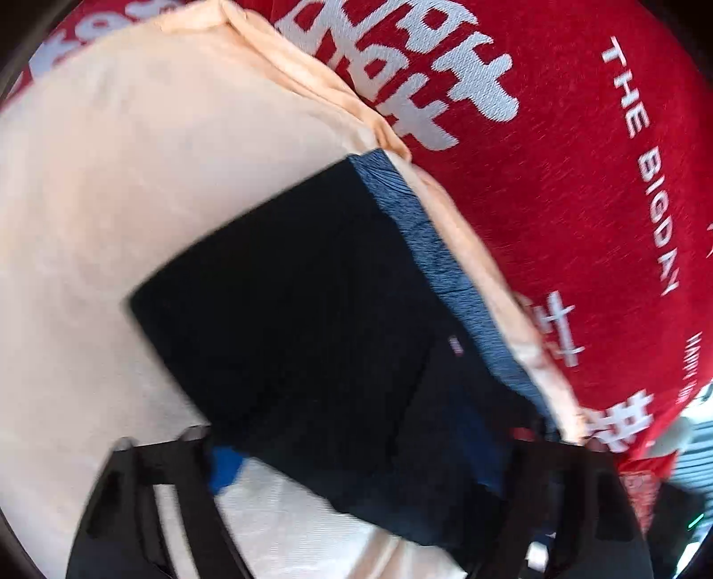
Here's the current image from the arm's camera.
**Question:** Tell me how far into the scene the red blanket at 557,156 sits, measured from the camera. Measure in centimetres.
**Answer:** 16.2cm

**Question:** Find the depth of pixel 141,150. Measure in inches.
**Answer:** 4.8in

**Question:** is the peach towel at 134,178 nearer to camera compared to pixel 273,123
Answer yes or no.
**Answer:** yes

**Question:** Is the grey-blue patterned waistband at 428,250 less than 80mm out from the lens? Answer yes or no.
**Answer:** no

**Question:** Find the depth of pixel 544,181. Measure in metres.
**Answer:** 0.179m

